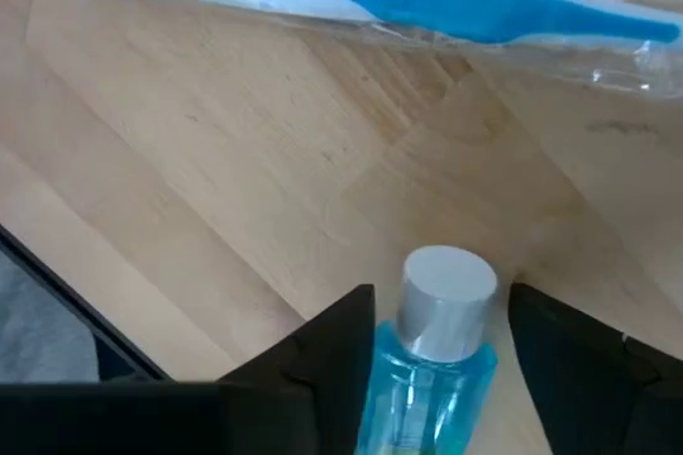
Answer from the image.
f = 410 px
### In a 1x2 grid whose cells are indexed by increasing x, which cell contains the toothbrush at (579, 23), column 1 or column 0?
[1] column 0 [2] column 1
[2]

### If the image were wrongly displayed as its mirror image, which way would one look from the blue bottle at (433, 359) to find the toothbrush at (579, 23), left or right?
[1] left [2] right
[1]

